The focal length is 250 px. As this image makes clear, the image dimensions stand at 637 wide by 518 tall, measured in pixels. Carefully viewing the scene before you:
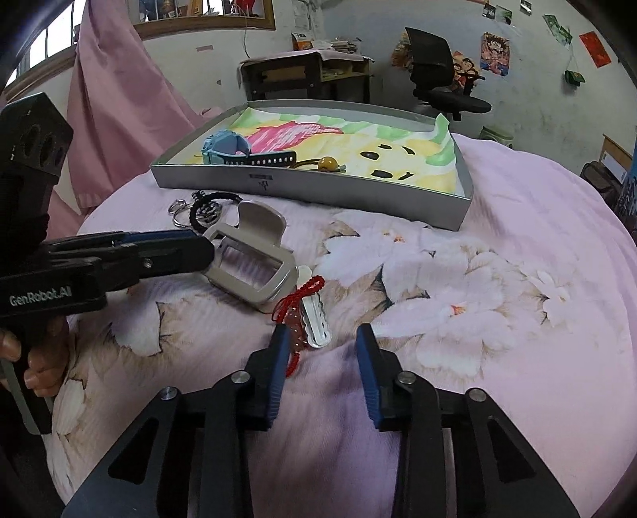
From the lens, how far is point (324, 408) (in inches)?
3.50

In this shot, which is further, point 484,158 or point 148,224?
point 484,158

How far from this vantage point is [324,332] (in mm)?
124

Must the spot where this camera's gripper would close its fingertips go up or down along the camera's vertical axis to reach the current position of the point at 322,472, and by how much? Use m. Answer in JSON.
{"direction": "down", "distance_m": 0.041}

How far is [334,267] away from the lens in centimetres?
15.4

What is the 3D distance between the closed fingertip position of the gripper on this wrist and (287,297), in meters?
0.030

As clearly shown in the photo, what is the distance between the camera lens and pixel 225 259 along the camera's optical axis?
15.3 centimetres

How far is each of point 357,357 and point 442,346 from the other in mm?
48

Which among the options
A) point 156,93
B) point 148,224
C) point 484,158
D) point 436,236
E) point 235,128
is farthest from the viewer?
point 156,93

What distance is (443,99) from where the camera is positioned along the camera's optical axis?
113.4cm

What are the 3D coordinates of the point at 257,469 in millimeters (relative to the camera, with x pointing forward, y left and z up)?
(71, 25, -80)

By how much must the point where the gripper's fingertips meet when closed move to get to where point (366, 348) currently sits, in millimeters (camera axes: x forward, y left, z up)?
(-32, -18, 3)

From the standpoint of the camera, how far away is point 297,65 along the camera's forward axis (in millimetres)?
763

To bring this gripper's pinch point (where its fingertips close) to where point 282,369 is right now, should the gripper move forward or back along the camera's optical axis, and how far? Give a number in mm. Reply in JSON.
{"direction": "back", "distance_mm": 38}

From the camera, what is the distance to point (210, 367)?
0.101 metres

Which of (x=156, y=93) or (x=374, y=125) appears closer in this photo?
(x=374, y=125)

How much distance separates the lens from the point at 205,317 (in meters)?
0.124

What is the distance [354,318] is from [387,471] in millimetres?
82

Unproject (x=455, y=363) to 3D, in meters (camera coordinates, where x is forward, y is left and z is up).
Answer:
(0.107, -0.070, -0.049)

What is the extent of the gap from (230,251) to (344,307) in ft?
0.276

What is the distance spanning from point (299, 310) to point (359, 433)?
0.245 ft

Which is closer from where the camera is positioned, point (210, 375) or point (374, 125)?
point (210, 375)

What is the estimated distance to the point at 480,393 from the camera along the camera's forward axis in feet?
0.206

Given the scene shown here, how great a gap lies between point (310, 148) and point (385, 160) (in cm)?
9.3

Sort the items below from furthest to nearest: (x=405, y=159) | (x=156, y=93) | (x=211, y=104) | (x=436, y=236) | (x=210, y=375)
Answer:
(x=211, y=104)
(x=156, y=93)
(x=405, y=159)
(x=436, y=236)
(x=210, y=375)

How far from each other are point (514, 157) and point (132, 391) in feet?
1.968

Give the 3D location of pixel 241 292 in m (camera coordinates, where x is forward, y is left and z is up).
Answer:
(0.125, 0.042, -0.013)
